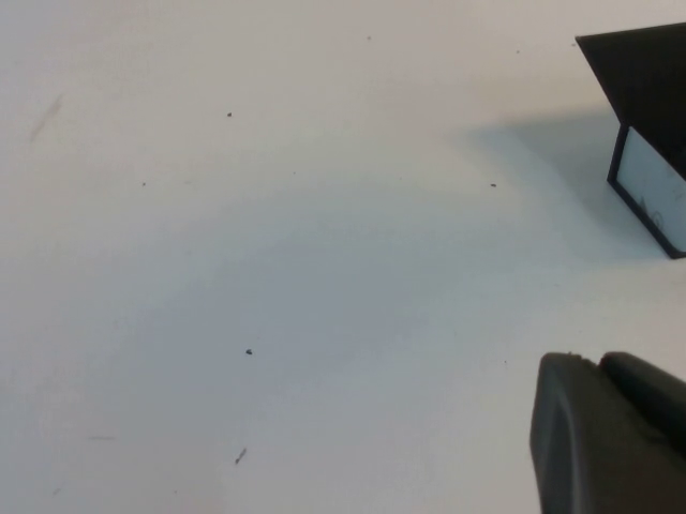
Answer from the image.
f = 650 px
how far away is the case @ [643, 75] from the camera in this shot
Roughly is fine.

0.34 meters

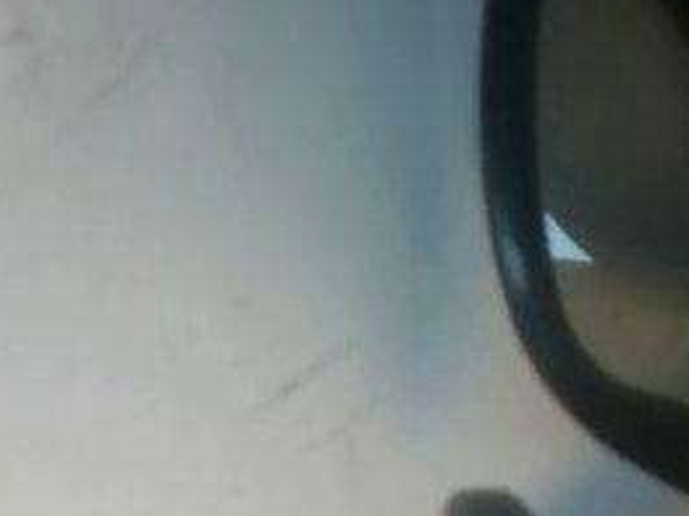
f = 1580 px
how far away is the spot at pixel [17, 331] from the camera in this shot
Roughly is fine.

0.14 meters

